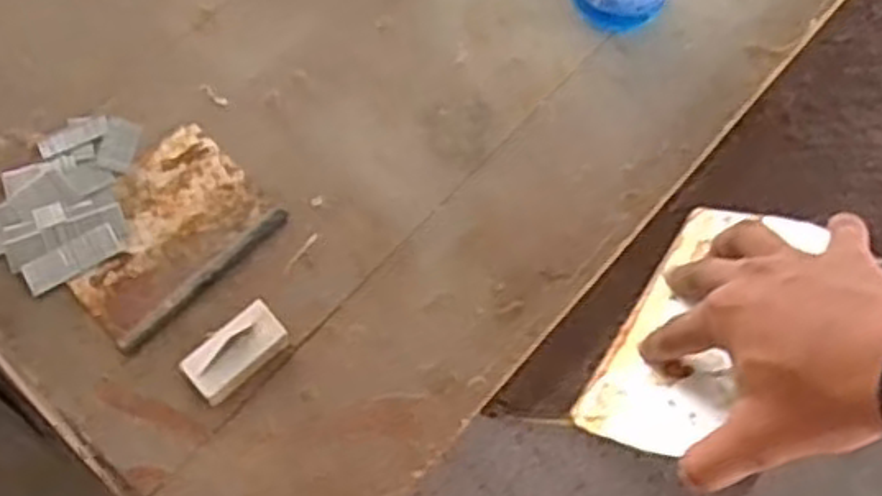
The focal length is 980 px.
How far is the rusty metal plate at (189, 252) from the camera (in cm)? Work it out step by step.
Edge pixels: (80, 304), (239, 166)
True span ≈ 12.3 cm
Span in the image = √((239 - 80)² + (304 - 166)²) = 211 px
Distance from the camera = focal length · true span / span in the image = 980 · 12.3 / 211 = 57.1 cm
